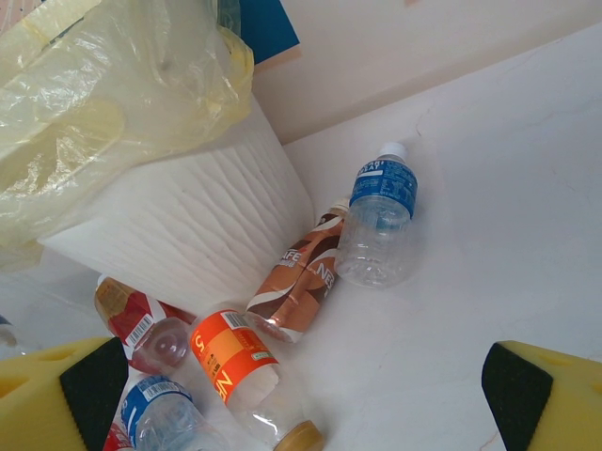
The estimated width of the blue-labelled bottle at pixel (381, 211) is 6.1 cm.
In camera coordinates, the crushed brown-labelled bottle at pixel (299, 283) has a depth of 34.2 cm.
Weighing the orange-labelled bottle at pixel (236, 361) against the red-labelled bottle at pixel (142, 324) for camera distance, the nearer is the orange-labelled bottle.
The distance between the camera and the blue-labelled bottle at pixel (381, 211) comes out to 34.8 cm.
